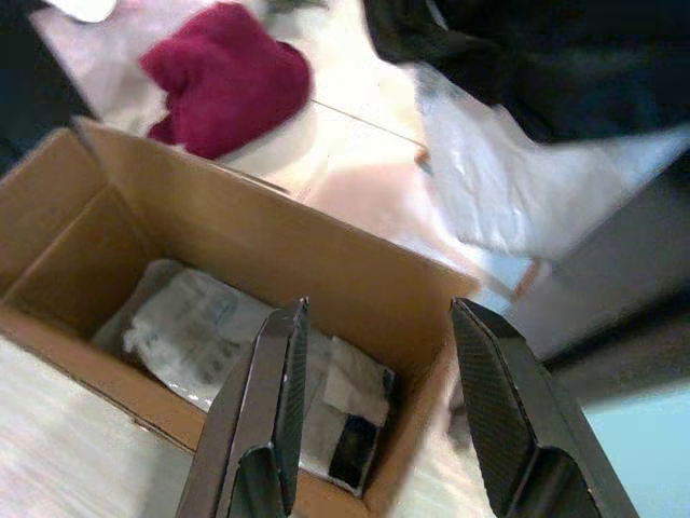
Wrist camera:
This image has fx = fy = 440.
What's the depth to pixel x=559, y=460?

Pixel x=559, y=460 sits about 6.7 centimeters away.

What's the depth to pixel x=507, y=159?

Pixel x=507, y=159 sits about 55.3 centimeters away.

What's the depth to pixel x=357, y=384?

Pixel x=357, y=384 sits about 55.2 centimeters away.

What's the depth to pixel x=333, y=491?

Pixel x=333, y=491 sits about 43.7 centimeters away.

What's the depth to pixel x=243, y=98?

Pixel x=243, y=98 sits about 87.7 centimeters away.

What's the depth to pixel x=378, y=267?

Pixel x=378, y=267 sits about 38.6 centimeters away.

